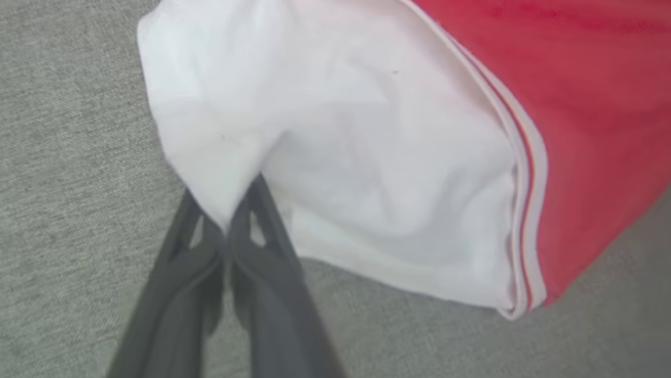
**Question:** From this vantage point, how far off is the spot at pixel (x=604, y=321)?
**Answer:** 0.195 m

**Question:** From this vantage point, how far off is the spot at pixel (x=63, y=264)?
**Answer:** 0.146 m

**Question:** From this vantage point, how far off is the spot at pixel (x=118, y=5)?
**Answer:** 0.165 m

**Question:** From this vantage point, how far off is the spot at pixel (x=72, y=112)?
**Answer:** 0.154 m

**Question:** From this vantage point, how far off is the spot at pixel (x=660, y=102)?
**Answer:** 0.185 m

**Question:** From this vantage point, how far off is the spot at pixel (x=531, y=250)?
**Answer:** 0.174 m

